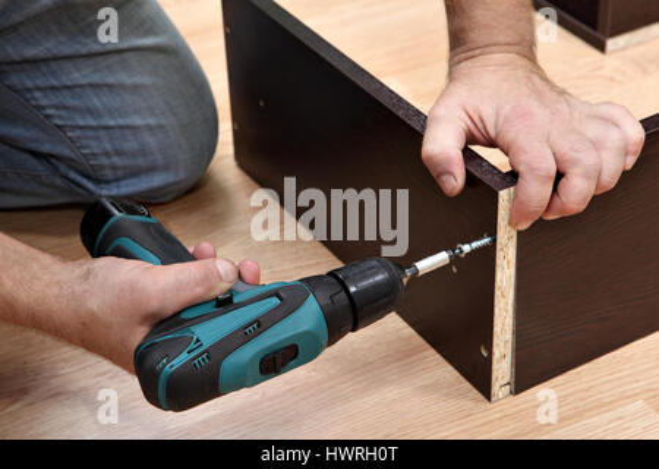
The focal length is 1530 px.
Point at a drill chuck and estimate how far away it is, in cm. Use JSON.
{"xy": [358, 295], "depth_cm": 99.6}
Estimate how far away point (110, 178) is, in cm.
133.7
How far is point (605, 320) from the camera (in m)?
1.128
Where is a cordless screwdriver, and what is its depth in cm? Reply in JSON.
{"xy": [245, 312], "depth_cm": 98.9}
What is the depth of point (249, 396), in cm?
113.9
